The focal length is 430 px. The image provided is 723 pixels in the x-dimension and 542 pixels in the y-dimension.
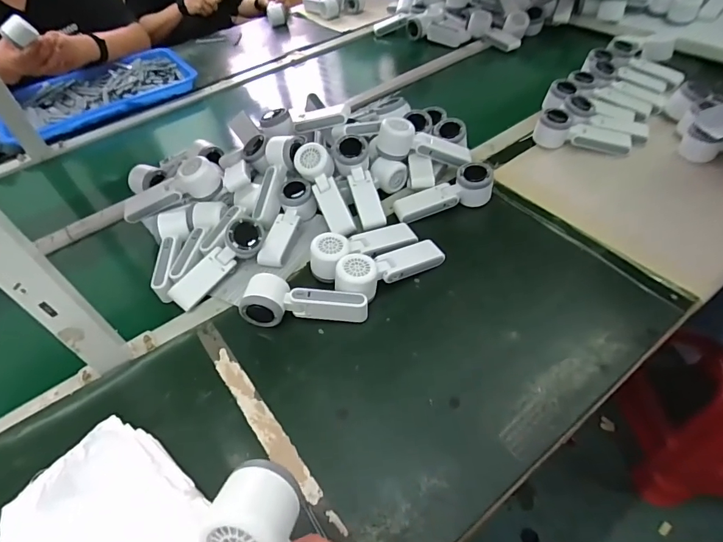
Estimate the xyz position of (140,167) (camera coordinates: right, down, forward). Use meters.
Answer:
(-0.403, -0.188, 0.781)

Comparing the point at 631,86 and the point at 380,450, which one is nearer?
the point at 380,450

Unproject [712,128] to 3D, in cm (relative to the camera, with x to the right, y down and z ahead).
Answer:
(55.6, -22.6, 67.8)

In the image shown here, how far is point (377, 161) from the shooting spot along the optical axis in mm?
748

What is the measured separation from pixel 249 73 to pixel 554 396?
3.612ft

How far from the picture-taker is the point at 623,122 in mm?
810

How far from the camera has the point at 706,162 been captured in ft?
2.43

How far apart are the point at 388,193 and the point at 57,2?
1.25 metres

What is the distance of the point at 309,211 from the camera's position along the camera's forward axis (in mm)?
722

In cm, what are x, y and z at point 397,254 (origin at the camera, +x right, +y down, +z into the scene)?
(5.2, -2.4, 62.4)

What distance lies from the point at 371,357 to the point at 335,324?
0.07 metres

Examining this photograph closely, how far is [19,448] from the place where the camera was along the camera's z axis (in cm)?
49.4

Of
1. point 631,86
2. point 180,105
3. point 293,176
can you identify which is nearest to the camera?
point 293,176

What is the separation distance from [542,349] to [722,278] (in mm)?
316

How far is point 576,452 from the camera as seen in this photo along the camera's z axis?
1085 millimetres

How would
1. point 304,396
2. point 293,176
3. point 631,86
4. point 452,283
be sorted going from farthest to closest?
point 631,86, point 293,176, point 452,283, point 304,396

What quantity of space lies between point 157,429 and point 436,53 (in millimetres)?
1125

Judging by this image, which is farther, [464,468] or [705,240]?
[705,240]

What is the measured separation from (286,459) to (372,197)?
406 millimetres

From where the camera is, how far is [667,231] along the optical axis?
2.484 feet

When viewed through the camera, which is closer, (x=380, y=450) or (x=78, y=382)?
(x=380, y=450)

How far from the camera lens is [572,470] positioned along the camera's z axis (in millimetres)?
1071

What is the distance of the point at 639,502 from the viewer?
40.07 inches
